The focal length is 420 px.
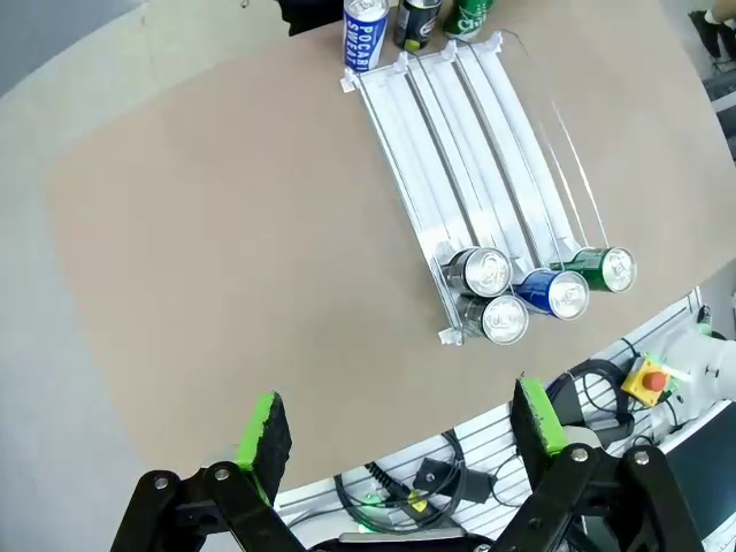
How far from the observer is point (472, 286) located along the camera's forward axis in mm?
414

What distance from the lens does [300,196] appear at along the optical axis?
52.6cm

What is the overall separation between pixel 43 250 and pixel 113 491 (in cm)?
103.8

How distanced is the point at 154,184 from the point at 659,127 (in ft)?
2.669

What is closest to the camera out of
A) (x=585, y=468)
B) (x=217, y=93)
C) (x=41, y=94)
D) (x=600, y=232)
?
(x=585, y=468)

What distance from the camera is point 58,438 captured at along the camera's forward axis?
1341 millimetres

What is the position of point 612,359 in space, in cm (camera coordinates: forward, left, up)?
(72.0, -48.5, -15.4)

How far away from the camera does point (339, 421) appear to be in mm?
537

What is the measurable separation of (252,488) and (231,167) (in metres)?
0.490

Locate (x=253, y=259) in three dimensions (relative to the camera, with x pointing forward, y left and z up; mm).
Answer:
(524, 147, 29)

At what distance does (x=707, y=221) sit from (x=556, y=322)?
0.391 m

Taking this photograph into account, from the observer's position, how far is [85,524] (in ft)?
4.502

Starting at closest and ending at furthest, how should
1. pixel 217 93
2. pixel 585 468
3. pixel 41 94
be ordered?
1. pixel 585 468
2. pixel 217 93
3. pixel 41 94

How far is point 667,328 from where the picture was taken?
28.60 inches

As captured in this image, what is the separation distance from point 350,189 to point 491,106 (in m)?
0.234

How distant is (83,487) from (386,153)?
72.85 inches

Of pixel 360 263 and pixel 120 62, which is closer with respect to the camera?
pixel 360 263

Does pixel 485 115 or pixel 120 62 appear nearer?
pixel 485 115

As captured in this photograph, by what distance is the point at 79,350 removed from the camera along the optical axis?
1340mm

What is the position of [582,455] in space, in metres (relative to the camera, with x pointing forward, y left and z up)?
(0.096, -0.059, -0.047)

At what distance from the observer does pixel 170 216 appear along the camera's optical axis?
1.689 feet

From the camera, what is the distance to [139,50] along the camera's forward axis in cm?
134.9
